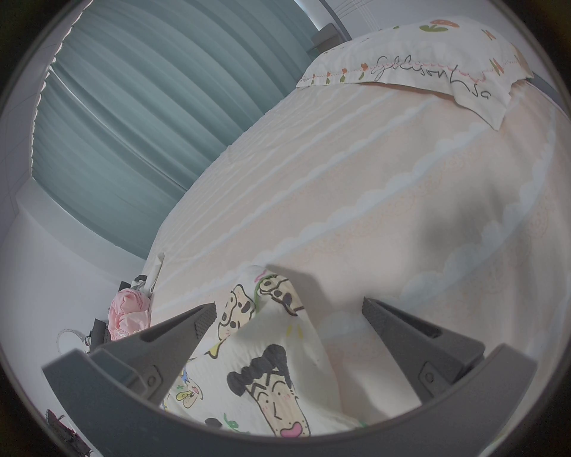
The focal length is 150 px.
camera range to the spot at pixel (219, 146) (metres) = 1.07
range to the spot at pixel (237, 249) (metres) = 0.19
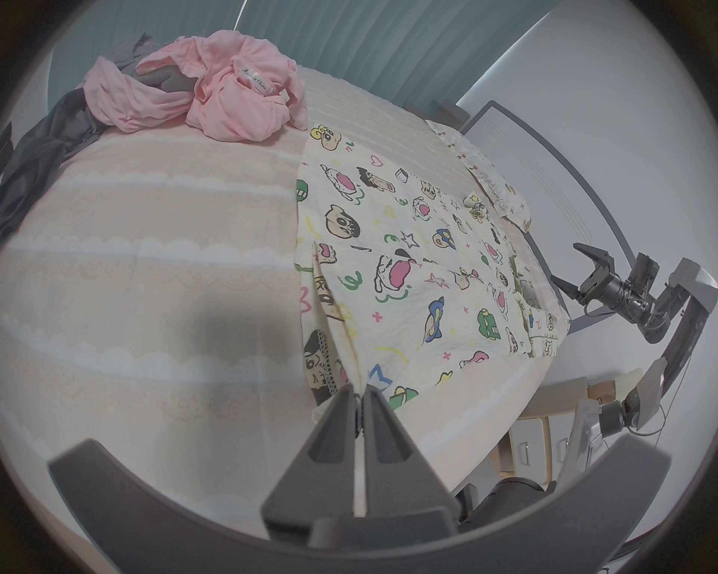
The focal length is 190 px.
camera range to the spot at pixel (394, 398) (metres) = 0.12
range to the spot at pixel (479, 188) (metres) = 0.67
